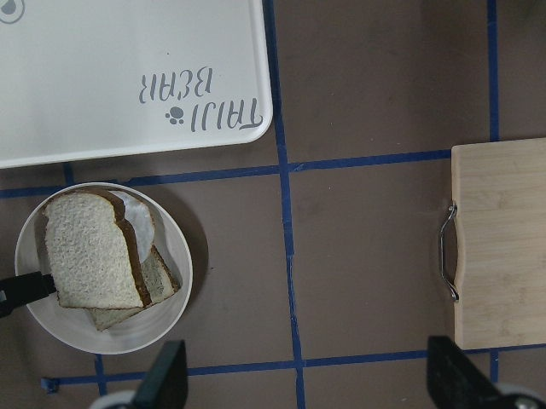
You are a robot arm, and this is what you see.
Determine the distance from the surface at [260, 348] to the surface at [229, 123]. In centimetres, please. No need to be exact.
27 centimetres
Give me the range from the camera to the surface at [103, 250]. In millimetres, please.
414 millimetres
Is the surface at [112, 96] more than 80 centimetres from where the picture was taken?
no
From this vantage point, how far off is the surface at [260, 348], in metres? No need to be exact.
0.48 metres
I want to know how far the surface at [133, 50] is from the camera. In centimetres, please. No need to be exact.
43 centimetres
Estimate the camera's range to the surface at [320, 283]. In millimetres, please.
466 millimetres
